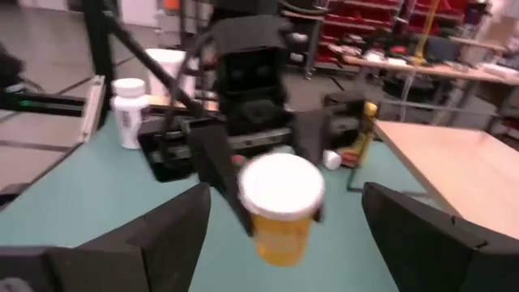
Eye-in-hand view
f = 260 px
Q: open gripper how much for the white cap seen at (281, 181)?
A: Approximately 4.8 cm.
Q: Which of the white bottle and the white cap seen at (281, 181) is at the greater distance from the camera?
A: The white bottle.
